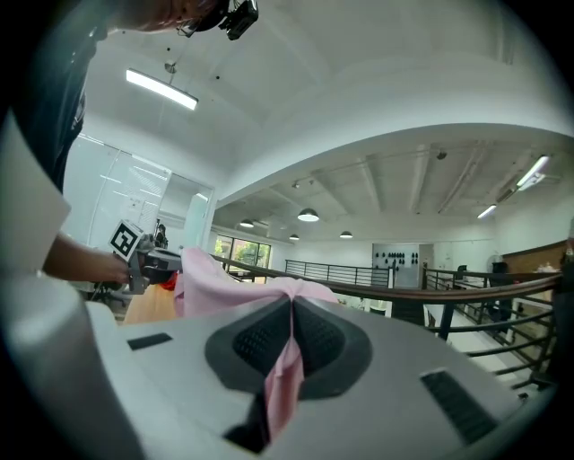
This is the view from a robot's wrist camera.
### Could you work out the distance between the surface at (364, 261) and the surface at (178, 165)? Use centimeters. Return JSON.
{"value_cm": 765.9}

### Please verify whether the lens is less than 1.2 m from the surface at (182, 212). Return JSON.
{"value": false}

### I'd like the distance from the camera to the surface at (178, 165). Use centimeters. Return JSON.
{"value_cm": 214.9}

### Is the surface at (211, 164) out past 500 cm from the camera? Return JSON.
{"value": false}

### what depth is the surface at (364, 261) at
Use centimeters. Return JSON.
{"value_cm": 607.8}

